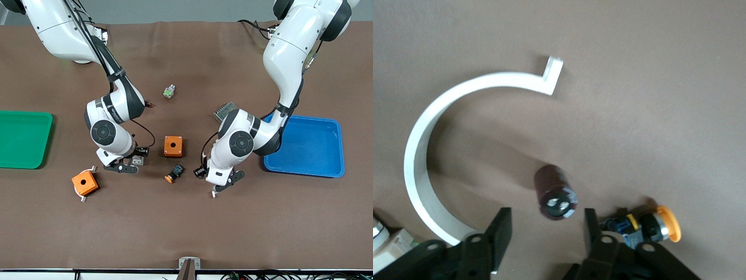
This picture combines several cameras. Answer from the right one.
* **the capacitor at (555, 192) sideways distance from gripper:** Right 0.6 cm.
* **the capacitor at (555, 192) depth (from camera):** 16.6 cm.
